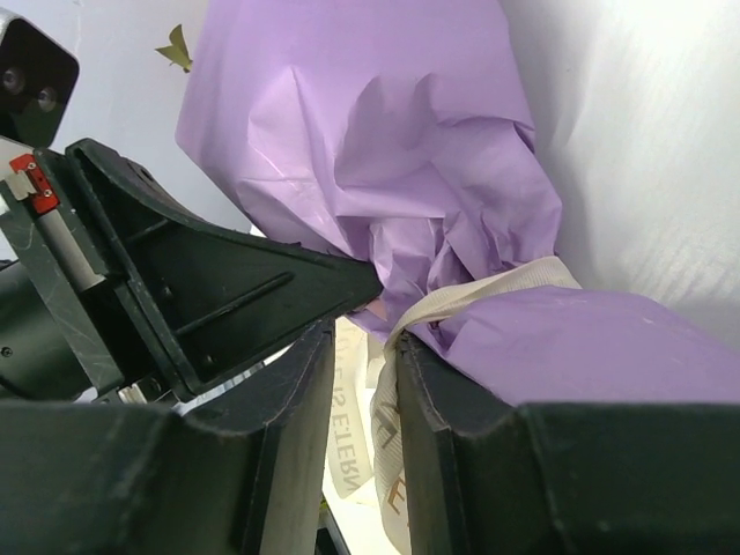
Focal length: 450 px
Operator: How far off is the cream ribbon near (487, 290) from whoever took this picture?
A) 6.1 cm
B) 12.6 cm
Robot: B
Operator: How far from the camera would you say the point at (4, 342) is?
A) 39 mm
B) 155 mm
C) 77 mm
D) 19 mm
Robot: B
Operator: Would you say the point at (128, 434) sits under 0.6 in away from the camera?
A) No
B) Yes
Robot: A
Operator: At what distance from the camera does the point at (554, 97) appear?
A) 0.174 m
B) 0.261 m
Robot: A
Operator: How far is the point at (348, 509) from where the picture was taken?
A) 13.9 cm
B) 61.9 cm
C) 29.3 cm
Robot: C
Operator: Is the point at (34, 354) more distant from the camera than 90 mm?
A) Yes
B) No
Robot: A
